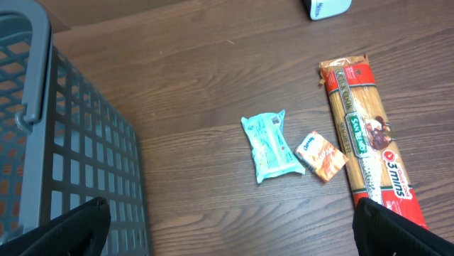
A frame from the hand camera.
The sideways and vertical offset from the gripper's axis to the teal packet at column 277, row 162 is 3.3 inches to the right and 6.0 inches down.
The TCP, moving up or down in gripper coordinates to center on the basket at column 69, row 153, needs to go 2.2 inches down.
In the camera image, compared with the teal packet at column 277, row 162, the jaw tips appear lower.
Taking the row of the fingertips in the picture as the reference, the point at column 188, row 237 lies below it.
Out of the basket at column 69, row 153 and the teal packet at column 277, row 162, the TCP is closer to the basket.
